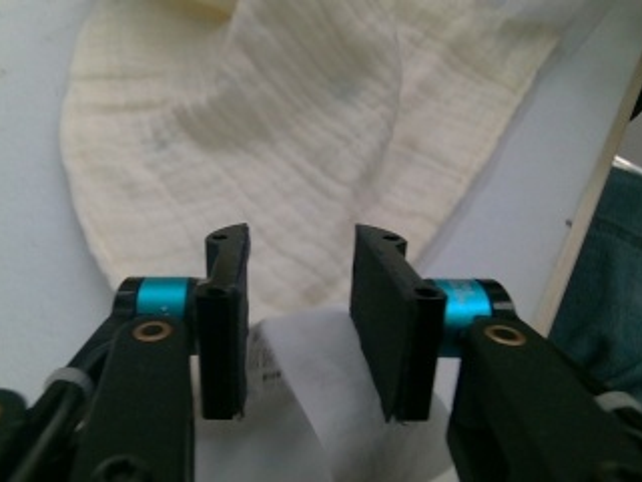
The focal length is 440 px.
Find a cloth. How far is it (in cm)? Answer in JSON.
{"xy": [301, 117], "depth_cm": 19.2}
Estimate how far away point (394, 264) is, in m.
0.088
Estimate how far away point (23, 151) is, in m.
0.188
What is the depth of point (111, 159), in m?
0.188
